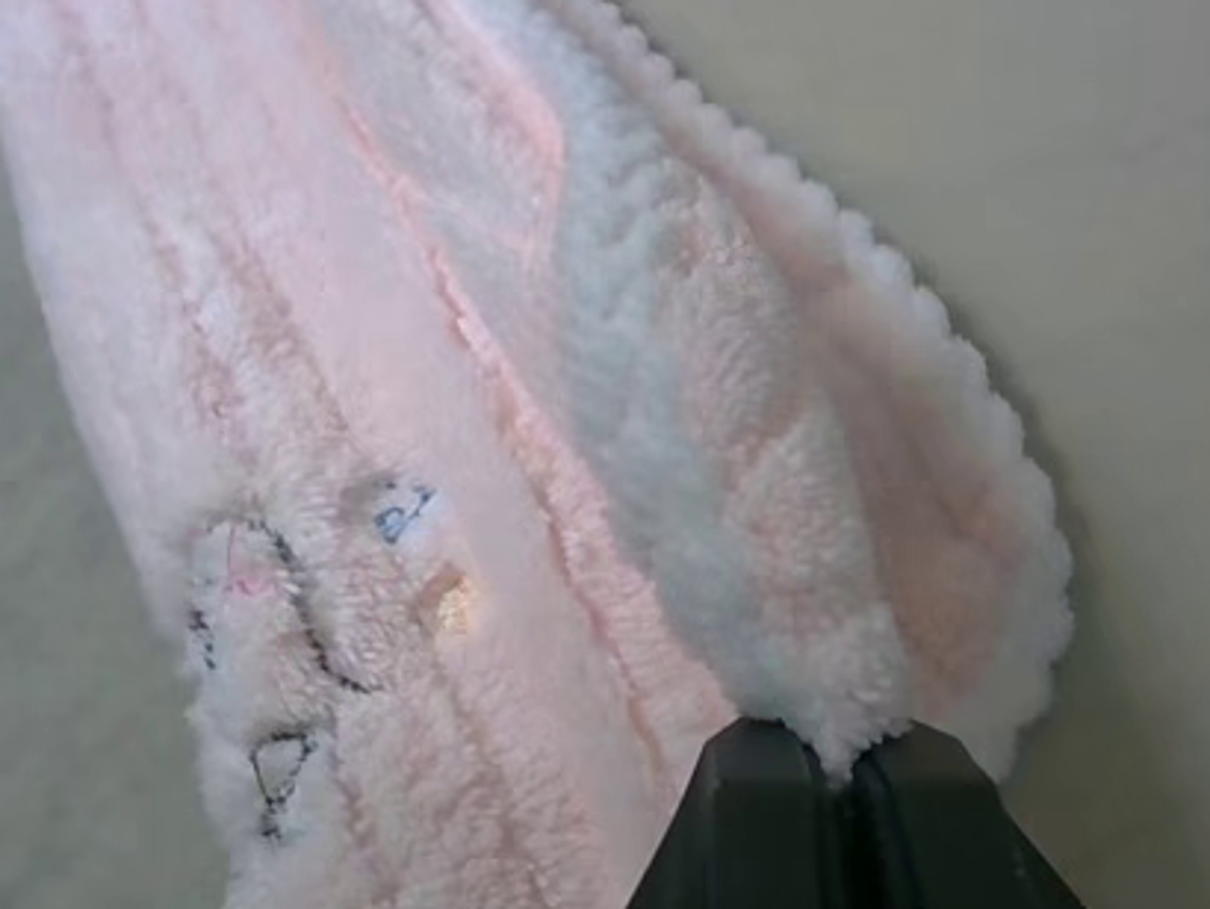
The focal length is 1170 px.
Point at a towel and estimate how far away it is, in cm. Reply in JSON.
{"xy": [535, 444], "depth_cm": 13.2}
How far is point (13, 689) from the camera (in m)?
0.17
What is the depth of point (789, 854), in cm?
7.0
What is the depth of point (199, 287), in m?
0.16
